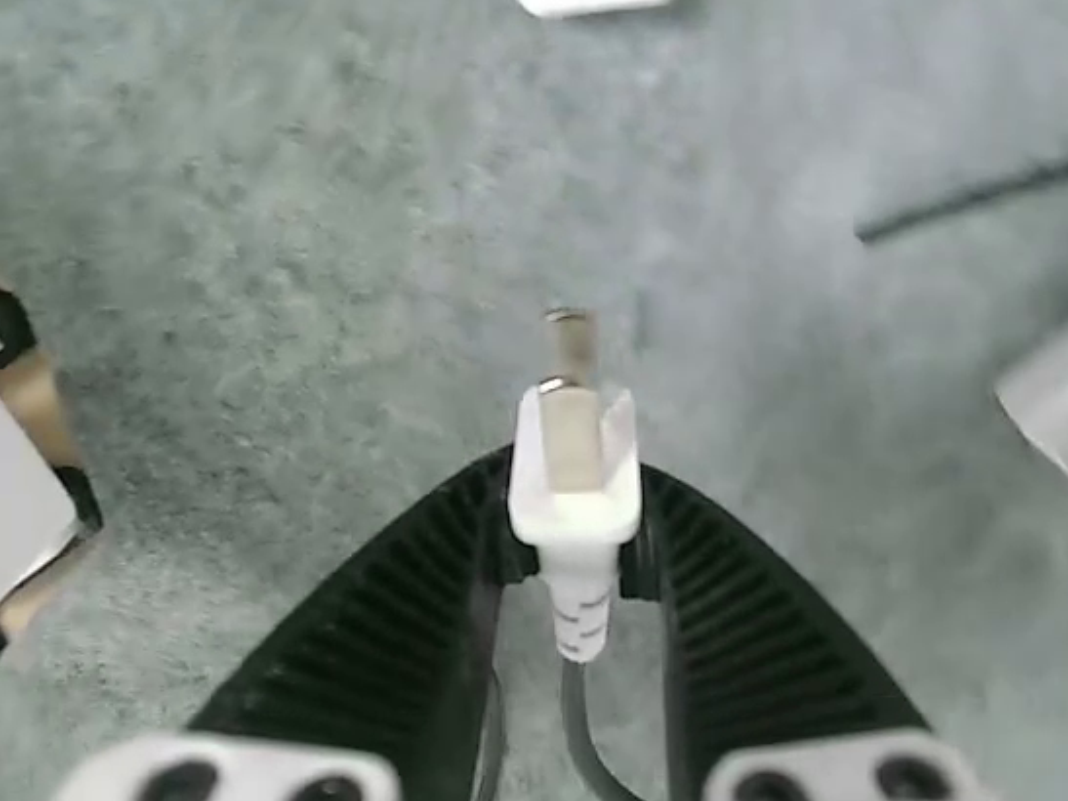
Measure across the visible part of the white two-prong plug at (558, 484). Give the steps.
True span ≈ 1.7 cm
Edge pixels: (510, 479), (642, 494)
Apparent span = √((642 − 510)² + (494 − 479)²) = 133 px
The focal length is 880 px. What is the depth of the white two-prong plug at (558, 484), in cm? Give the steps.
Depth = focal length × true span / apparent span = 880 × 1.7 / 133 = 11.2 cm
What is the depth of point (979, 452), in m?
0.237
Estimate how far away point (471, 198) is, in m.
0.204
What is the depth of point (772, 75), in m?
0.192
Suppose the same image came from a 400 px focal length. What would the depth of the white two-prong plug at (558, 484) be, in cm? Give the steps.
Depth = focal length × true span / apparent span = 400 × 1.7 / 133 = 5.1 cm
